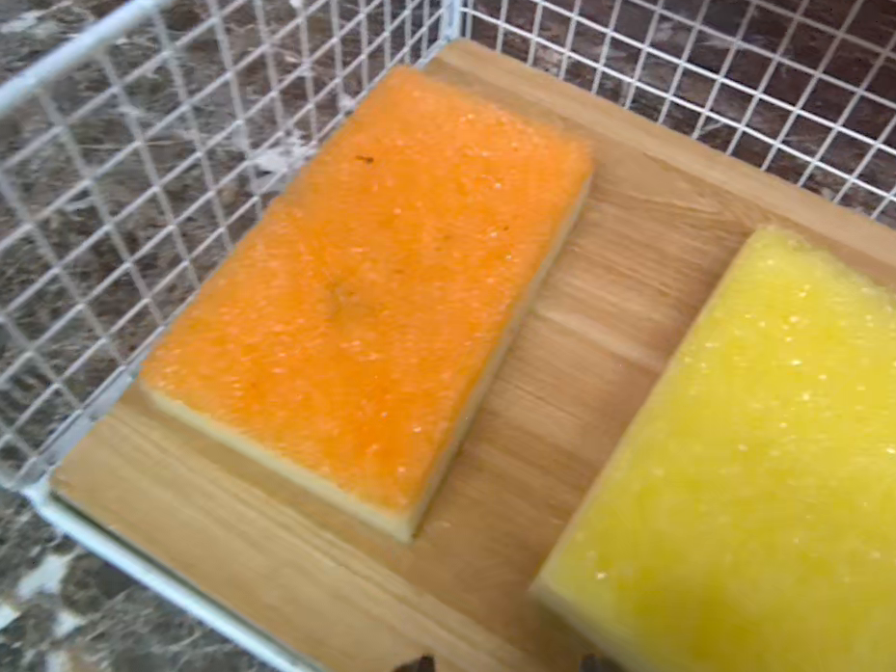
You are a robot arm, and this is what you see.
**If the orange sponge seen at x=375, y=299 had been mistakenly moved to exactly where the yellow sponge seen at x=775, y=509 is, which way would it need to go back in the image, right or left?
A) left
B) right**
A) left

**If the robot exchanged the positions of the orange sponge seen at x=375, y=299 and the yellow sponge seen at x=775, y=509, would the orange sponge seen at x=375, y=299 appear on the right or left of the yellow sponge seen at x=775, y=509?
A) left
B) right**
B) right

